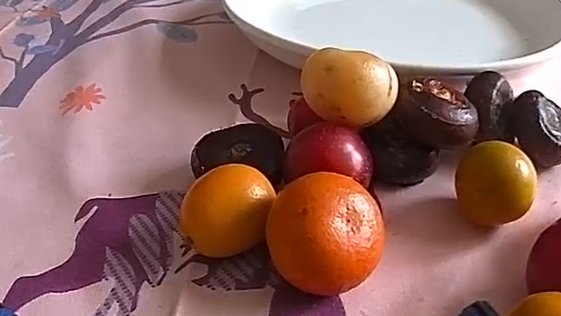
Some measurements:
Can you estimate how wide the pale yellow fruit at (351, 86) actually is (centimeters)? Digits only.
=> 4.3
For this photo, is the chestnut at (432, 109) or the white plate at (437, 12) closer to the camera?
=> chestnut
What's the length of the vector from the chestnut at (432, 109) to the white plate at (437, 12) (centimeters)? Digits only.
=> 20.7
